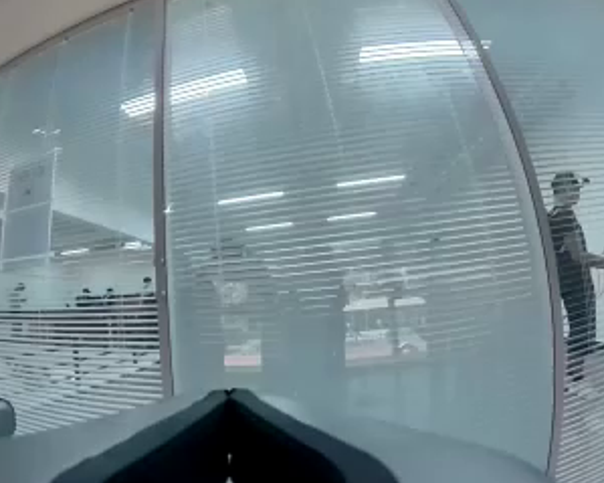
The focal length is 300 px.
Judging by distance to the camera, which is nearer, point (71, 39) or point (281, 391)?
point (281, 391)

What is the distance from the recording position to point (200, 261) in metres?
0.913

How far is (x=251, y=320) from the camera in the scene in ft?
2.902

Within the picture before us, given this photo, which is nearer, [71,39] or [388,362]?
[388,362]

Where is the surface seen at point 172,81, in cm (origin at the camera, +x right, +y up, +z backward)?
(-46.8, 62.2, -101.8)

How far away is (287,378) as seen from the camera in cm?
85.8

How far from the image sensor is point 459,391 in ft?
2.748

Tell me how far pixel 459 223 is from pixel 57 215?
143.4cm

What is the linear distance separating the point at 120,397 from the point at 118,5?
1.770 metres

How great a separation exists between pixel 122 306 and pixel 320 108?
0.941m

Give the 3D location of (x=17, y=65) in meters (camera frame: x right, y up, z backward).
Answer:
(-1.571, 1.063, -1.129)

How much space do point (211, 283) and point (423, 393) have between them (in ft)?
2.328

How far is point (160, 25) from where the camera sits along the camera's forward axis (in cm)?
106.4

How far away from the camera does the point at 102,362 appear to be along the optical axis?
0.866 meters

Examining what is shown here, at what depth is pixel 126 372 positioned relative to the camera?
0.858 m

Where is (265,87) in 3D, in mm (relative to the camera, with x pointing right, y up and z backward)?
(-108, 533, -996)

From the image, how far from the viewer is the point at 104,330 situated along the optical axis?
88.3 centimetres

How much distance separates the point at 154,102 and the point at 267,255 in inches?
28.89

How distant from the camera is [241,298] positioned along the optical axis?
2.936 ft

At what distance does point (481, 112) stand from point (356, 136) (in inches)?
17.57
